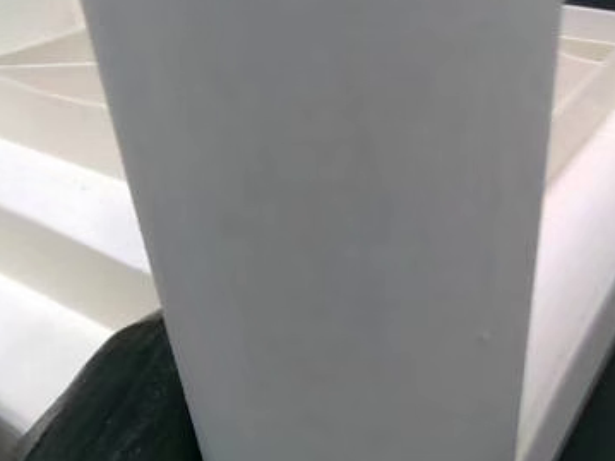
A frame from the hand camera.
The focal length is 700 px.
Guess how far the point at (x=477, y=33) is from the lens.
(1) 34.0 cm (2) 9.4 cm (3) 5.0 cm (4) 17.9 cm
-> (3)
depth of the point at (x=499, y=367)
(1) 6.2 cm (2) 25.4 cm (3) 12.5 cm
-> (1)
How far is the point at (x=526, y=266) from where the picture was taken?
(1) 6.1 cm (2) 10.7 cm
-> (1)
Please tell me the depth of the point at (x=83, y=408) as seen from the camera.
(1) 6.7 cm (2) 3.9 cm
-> (1)
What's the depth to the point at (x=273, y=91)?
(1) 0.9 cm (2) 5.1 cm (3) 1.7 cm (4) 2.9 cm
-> (2)
